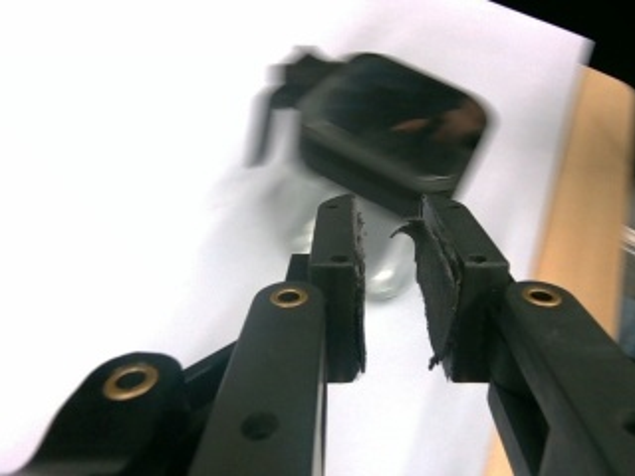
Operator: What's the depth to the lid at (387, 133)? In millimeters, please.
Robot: 181 millimeters.
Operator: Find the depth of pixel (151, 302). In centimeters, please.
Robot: 21.7 centimeters.
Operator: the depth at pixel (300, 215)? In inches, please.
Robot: 10.3 inches.
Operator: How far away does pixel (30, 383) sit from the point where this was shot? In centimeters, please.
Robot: 18.8 centimeters.
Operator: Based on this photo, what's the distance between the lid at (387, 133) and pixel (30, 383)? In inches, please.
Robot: 7.1 inches.
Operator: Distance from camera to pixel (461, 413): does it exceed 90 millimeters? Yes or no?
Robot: Yes.
